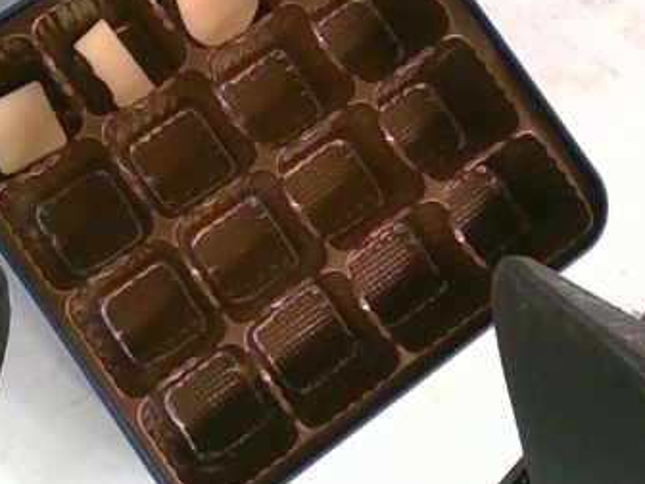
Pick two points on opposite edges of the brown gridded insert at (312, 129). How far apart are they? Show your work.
Physical span ≈ 18.1 cm
Opposite edges: (50, 312), (474, 17)
Apparent span = √((474 - 50)² + (312 - 17)²) = 517 px
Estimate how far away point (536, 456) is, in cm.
12.6
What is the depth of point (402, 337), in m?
0.313
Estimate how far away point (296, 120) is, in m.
0.330
